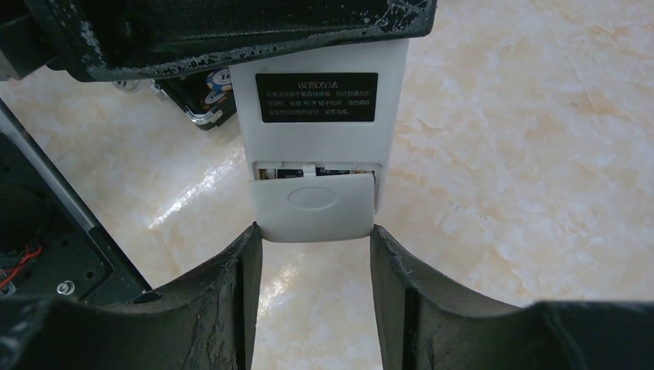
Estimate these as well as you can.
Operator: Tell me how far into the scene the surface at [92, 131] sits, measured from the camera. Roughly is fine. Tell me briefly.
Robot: Approximately 34 cm.
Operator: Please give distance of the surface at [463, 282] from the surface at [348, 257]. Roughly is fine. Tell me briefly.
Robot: Close to 11 cm.
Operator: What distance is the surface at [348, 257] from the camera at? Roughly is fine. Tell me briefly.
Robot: Estimated at 32 cm.
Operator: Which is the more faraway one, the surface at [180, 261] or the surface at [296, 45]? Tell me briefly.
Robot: My answer is the surface at [180, 261].
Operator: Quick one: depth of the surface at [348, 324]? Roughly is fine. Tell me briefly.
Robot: Around 30 cm.
